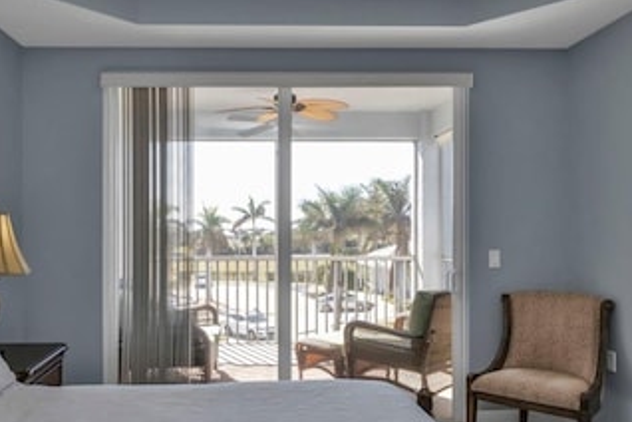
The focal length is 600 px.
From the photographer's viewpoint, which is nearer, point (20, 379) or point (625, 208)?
point (20, 379)

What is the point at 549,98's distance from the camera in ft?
13.6

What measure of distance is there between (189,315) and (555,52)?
2.98 metres

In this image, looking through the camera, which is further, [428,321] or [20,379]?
[428,321]

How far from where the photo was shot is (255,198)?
406cm

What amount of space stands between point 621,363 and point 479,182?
1387mm

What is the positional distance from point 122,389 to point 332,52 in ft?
8.43

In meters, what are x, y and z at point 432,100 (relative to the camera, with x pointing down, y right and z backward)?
(-0.73, 0.78, -4.16)

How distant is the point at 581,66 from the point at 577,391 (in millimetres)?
2072

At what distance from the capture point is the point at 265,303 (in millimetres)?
4036

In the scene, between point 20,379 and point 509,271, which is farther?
point 509,271

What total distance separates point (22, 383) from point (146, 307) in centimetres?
144

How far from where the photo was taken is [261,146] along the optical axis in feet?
13.4

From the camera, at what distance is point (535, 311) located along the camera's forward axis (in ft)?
12.4

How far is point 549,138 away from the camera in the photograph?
13.5 ft

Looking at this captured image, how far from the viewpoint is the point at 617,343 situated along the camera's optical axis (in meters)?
3.55

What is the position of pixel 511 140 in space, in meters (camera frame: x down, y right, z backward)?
(-0.45, 1.29, -4.09)

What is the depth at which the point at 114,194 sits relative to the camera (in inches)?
154

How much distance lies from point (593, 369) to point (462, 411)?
91 centimetres

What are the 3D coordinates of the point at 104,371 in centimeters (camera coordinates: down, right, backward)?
(104, -137, -379)

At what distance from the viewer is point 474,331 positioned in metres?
3.99
